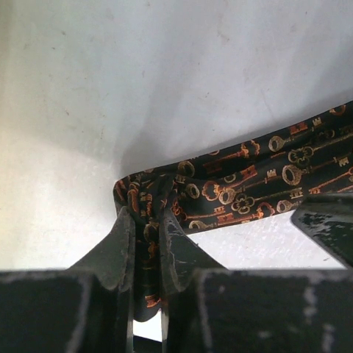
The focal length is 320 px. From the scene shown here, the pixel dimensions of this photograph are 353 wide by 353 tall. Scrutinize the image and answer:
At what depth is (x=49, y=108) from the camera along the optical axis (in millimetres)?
153

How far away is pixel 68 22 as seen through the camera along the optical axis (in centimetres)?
13.6

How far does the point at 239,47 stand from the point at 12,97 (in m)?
0.111

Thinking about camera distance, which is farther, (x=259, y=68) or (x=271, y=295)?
(x=259, y=68)

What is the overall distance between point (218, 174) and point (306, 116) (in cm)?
5.2

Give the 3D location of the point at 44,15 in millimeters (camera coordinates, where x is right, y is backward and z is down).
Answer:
(-58, -134, -71)

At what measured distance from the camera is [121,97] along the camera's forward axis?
0.153 metres

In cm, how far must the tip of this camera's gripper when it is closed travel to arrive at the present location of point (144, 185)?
1.6

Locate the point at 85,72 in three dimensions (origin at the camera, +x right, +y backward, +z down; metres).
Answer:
(-0.043, -0.146, -0.049)

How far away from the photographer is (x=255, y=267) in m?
0.207

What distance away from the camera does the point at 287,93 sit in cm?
15.7

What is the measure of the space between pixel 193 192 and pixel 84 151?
6.1 centimetres

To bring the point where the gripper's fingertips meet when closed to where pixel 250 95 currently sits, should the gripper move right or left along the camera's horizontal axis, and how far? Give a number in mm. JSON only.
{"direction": "right", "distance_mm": 48}

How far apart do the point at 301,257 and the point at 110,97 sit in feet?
0.498

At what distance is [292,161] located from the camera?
164 millimetres

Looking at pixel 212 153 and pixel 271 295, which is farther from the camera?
pixel 212 153

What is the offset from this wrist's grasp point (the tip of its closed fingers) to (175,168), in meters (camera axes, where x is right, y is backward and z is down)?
(0.012, -0.019, -0.022)

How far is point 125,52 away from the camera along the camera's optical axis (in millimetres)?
144

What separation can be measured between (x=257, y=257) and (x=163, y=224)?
0.106 m

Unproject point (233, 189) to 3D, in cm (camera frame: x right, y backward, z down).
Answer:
(2.9, -16.7, 0.7)

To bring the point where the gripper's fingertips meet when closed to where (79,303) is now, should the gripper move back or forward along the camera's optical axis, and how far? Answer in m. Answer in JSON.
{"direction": "back", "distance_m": 0.114}

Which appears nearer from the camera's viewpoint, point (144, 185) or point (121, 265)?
point (121, 265)

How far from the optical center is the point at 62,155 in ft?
0.537

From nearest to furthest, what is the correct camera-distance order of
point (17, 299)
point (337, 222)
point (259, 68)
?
point (17, 299)
point (337, 222)
point (259, 68)

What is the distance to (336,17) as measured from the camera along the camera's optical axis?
143mm

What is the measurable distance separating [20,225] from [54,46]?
0.343 feet

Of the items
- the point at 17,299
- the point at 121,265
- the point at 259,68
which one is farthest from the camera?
the point at 259,68
